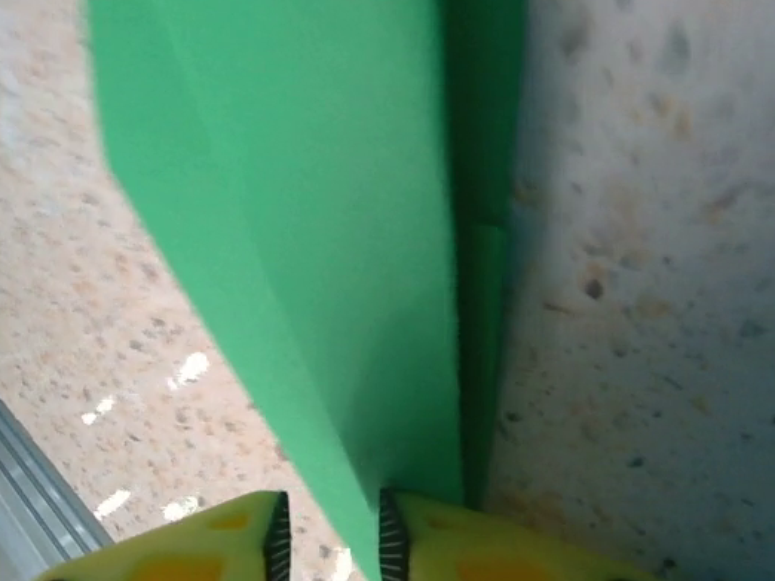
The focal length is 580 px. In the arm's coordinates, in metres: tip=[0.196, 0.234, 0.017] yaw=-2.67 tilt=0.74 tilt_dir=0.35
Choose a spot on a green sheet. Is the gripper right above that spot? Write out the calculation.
Green sheet: at (270, 75)
Where the gripper would land: (373, 491)
Offset right in the picture ~ -0.017 m
Offset up in the picture ~ 0.067 m
Picture right, in the arm's axes = (cos(yaw), sin(yaw)) = (cos(-2.67), sin(-2.67)) = (-0.891, -0.454)
Picture up, in the arm's axes = (-sin(yaw), cos(yaw)) = (0.454, -0.891)
Move = offset right * picture right + offset up * picture up = -0.017 * (-0.891, -0.454) + 0.067 * (0.454, -0.891) = (0.046, -0.052) m
New position = tip + move = (0.196, 0.234) + (0.046, -0.052) = (0.242, 0.182) m
Length of the move = sqrt(0.046**2 + (-0.052)**2) = 0.069 m
Lined up (within 0.02 m)? 0.069 >= 0.02, so no
